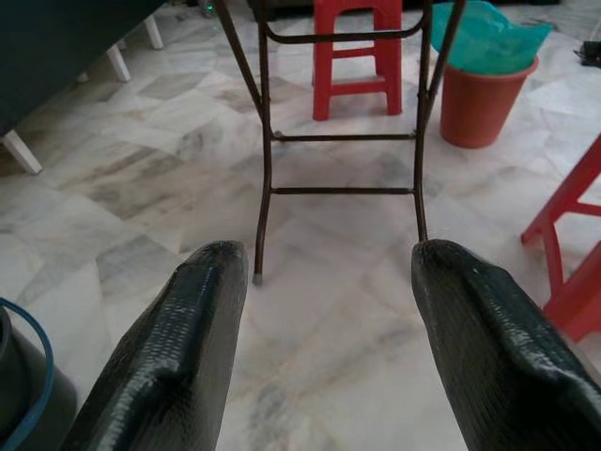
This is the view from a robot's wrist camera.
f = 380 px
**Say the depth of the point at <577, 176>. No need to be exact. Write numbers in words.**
Eighty-one centimetres

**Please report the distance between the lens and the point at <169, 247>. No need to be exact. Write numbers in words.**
One hundred eight centimetres

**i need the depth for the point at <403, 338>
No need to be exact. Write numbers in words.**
Eighty-four centimetres

